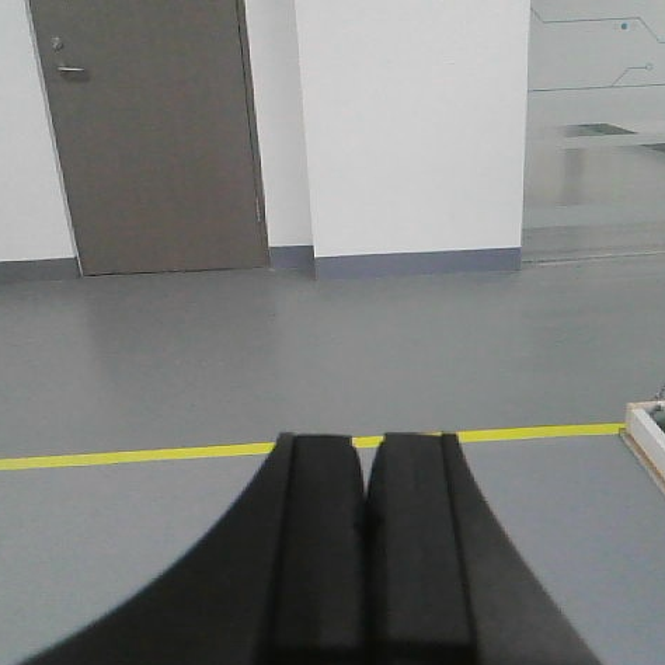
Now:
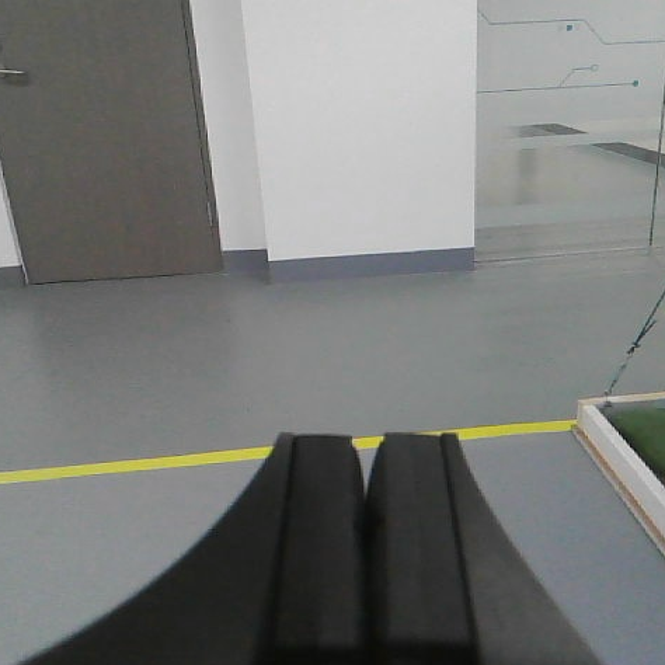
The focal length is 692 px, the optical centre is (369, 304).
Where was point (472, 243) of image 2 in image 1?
[518, 243]
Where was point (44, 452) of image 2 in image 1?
[95, 437]
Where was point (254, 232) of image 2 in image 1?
[301, 229]
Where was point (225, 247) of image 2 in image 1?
[272, 243]
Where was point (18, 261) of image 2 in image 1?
[74, 253]
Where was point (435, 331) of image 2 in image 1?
[479, 331]
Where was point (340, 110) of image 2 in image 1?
[388, 108]
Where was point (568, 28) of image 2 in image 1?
[623, 27]
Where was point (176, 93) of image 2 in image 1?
[227, 91]
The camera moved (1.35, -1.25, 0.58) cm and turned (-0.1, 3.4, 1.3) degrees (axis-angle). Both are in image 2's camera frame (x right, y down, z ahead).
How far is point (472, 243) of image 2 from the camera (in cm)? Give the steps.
Match in image 1: (518, 243)
Lens distortion: small
Corrected for the turn = (518, 243) rotated by (0.1, -3.4, -1.3) degrees = (474, 240)
Shift in y = 240 - 243 = -3 px, too small to triangulate
Depth ≈ 320.8 cm
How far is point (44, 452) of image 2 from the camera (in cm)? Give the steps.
Match in image 1: (95, 437)
Lens distortion: small
Corrected for the turn = (95, 437) rotated by (0.1, -3.4, -1.3) degrees = (50, 446)
Shift in x = 50 - 44 = 6 px, too small to triangulate
Depth ≈ 187.7 cm
